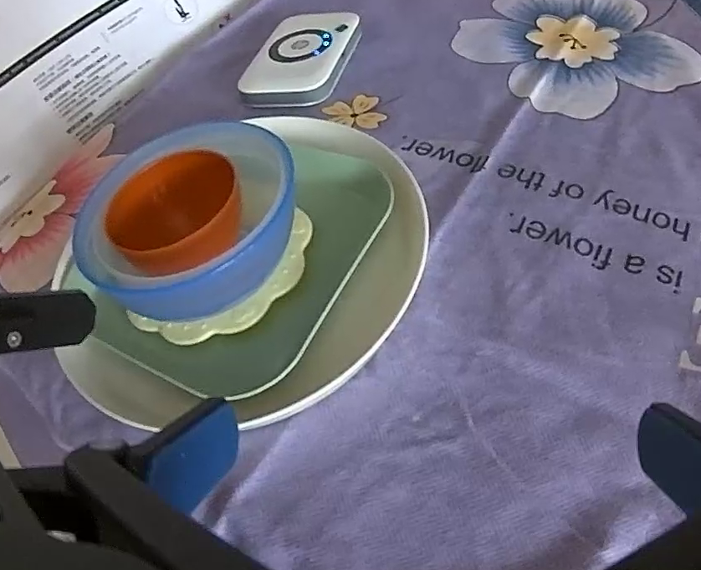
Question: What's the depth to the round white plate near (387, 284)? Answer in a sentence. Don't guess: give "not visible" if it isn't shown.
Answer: The camera is separated from the round white plate near (387, 284) by 25.6 cm.

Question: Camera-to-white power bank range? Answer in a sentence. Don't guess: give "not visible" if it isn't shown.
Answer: The white power bank is at a depth of 38.3 cm.

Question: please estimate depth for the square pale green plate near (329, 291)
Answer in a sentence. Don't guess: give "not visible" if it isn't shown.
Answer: In camera coordinates, the square pale green plate near (329, 291) has a depth of 26.3 cm.

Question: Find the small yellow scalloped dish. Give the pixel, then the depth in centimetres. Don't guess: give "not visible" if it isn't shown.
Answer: (212, 329), 26.3 cm

